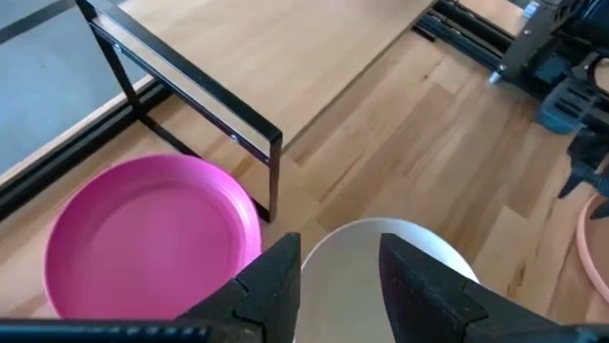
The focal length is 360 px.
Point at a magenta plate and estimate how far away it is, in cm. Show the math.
Position in the image: (155, 239)
Endpoints: (50, 237), (260, 237)
Span in pixels = 260 - 50 = 210 px
Actual span ≈ 19.3 cm
Depth = focal length · actual span / span in pixels = 360 · 19.3 / 210 = 33.1 cm
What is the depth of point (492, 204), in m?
0.45
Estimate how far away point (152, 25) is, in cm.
30.4
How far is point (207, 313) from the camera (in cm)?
6.1
